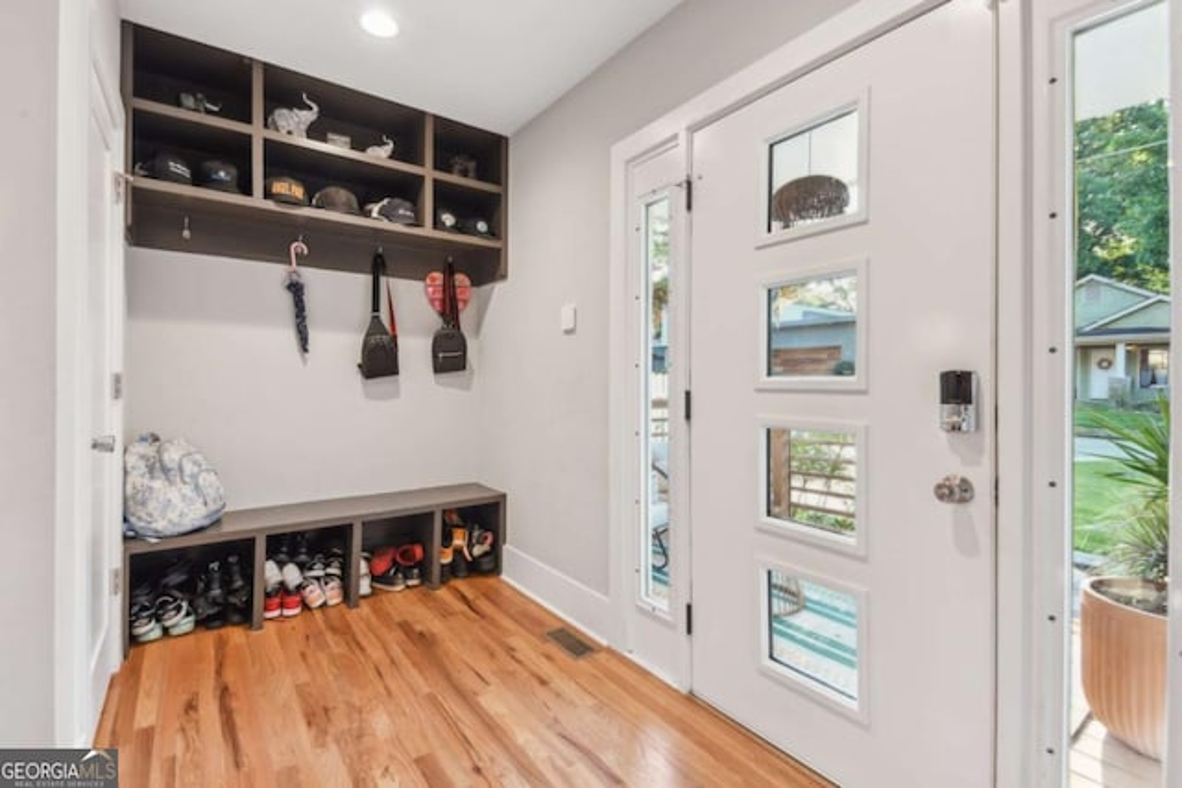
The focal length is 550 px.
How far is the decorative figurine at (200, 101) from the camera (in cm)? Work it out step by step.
Edge pixels: (178, 99), (221, 106)
Real size across the view ≈ 18.7 cm
Size in the image = √((221 - 178)² + (106 - 99)²) = 44 px
Distance = focal length × real size / size in the image = 550 × 18.7 / 44 = 233.8 cm
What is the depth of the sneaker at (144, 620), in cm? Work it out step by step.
Edge pixels: (144, 603), (144, 642)
Real size across the view ≈ 16.3 cm
Size in the image = 642 - 603 = 39 px
Distance = focal length × real size / size in the image = 550 × 16.3 / 39 = 229.9 cm
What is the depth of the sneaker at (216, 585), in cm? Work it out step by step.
Edge pixels: (215, 561), (215, 603)
Real size across the view ≈ 18.8 cm
Size in the image = 603 - 561 = 42 px
Distance = focal length × real size / size in the image = 550 × 18.8 / 42 = 246.2 cm
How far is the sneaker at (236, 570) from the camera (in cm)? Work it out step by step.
Edge pixels: (231, 554), (238, 591)
Real size across the view ≈ 17.2 cm
Size in the image = √((238 - 231)² + (591 - 554)²) = 38 px
Distance = focal length × real size / size in the image = 550 × 17.2 / 38 = 248.9 cm
